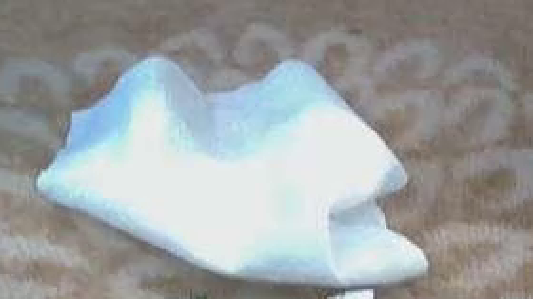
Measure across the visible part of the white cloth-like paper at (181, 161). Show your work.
Real span ≈ 15.5 cm
Edges: (60, 151), (403, 182)
Span in pixels = √((403 − 60)² + (182 − 151)²) = 344 px
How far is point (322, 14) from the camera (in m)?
0.475
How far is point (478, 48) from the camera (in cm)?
44.5
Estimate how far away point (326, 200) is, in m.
0.279
